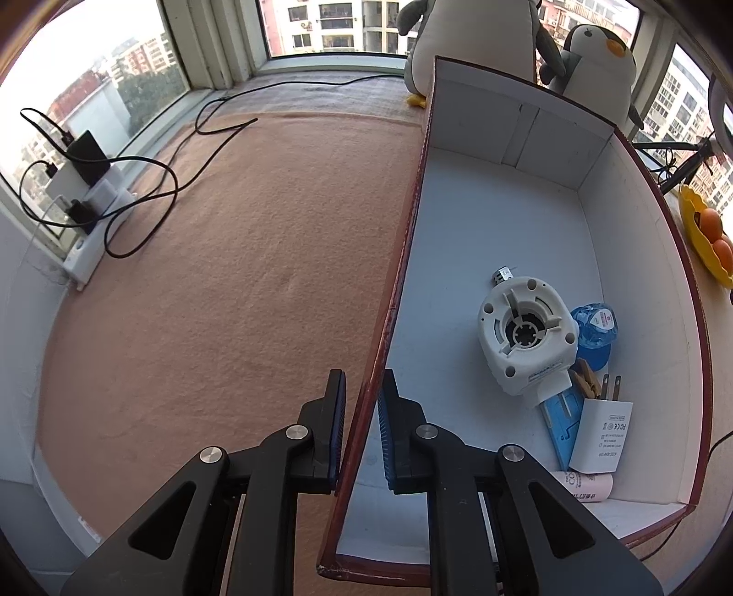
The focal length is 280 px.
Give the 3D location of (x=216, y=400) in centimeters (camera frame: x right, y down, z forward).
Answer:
(-9.4, 6.2, 15.9)

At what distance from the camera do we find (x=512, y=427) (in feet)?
0.481

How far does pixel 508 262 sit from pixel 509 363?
10.1 centimetres

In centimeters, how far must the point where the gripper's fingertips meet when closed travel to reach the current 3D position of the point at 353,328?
5.1

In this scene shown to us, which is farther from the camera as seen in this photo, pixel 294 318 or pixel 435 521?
pixel 294 318

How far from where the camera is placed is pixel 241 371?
167 mm

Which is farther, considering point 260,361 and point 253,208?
point 253,208

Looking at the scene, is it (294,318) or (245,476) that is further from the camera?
(294,318)

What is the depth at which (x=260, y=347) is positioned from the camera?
0.173 meters

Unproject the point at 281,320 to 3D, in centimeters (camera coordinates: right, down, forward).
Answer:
(-5.2, 1.0, 18.1)

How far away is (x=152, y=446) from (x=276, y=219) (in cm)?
20.4

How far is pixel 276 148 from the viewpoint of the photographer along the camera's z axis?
10.19 inches

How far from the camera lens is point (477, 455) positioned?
0.070m

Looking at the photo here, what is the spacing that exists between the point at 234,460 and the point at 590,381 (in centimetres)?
20.2

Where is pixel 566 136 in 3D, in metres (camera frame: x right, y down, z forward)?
(0.196, -0.161, 0.179)

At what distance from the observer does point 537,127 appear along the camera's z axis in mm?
187

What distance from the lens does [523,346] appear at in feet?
0.420

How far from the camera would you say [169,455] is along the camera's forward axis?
142mm

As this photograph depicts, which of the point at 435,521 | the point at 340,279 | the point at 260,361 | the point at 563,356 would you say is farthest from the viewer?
the point at 340,279

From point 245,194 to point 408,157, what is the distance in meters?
0.159

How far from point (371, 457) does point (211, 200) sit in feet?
0.839

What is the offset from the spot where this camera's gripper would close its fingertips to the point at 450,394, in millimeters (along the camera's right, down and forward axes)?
(53, 18, 27)

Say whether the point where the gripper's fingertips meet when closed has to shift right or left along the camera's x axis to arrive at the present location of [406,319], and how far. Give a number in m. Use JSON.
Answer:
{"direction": "right", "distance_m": 0.029}

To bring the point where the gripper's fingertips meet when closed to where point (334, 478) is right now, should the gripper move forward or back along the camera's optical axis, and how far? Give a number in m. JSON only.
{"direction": "back", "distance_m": 0.066}

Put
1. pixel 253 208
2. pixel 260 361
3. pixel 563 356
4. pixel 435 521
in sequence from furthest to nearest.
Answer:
pixel 253 208, pixel 260 361, pixel 563 356, pixel 435 521

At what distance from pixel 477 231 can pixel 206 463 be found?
0.222 metres

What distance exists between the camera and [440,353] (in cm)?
16.8
